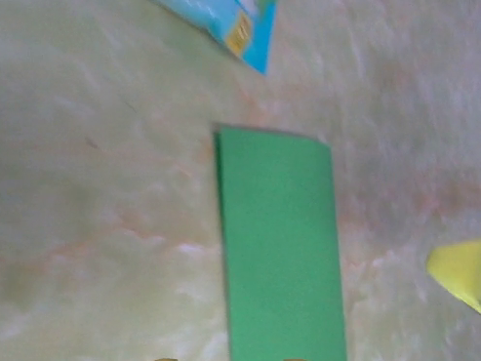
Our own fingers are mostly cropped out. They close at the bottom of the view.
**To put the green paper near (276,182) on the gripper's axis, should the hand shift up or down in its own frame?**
down

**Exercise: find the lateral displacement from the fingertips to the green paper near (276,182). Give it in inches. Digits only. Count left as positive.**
-1.2

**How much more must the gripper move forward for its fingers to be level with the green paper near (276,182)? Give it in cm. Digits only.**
16.9

